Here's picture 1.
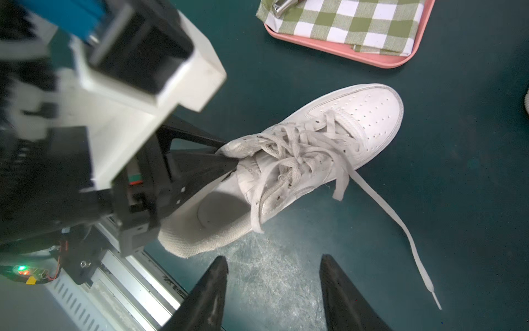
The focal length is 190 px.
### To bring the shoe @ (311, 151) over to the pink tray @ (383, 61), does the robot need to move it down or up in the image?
Up.

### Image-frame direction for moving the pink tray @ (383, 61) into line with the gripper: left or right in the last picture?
Left.

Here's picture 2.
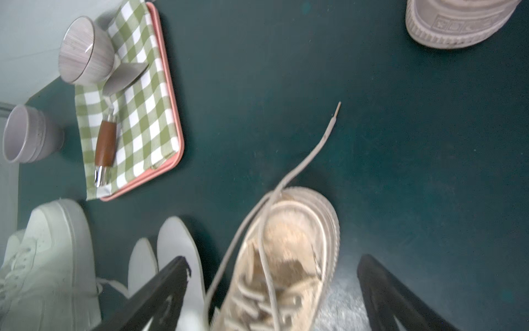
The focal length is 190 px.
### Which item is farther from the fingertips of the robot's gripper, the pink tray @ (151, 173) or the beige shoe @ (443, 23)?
The pink tray.

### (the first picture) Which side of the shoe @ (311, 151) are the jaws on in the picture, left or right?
Left.

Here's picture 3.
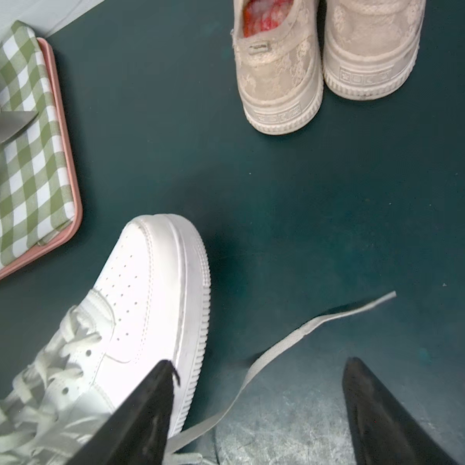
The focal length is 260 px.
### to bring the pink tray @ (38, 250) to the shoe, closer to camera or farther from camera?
Closer.

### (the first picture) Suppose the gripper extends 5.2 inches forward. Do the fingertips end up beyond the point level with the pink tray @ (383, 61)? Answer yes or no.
No.

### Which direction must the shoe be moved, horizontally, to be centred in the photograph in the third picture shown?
Left.

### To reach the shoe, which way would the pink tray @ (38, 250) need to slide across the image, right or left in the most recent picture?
Right.

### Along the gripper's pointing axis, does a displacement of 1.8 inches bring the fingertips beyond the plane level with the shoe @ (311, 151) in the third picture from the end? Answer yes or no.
No.

